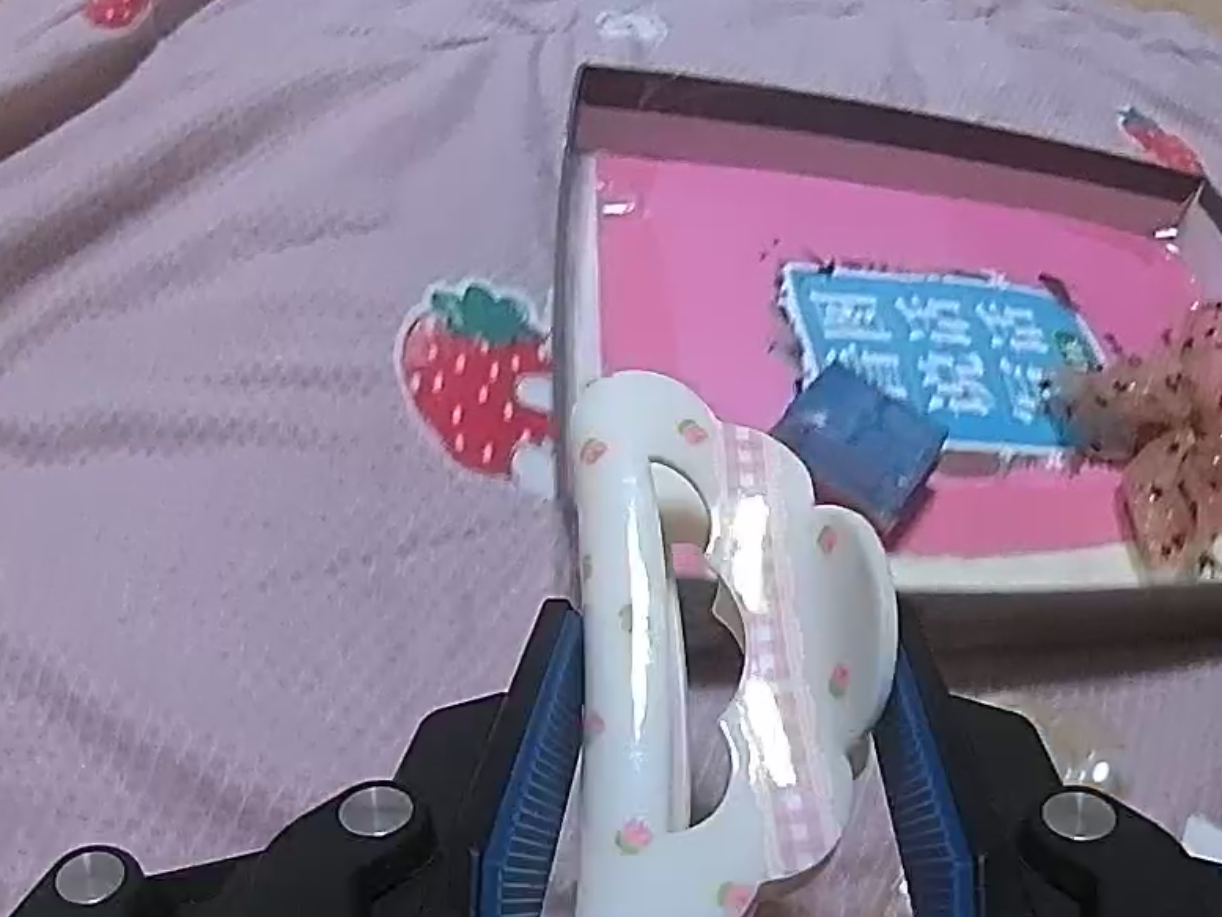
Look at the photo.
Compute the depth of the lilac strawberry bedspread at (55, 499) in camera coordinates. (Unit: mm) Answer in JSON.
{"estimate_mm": 215}
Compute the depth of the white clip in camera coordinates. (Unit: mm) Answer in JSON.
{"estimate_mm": 113}
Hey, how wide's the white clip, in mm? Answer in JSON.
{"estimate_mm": 36}
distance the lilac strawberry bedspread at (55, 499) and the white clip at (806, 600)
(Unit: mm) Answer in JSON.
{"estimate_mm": 214}
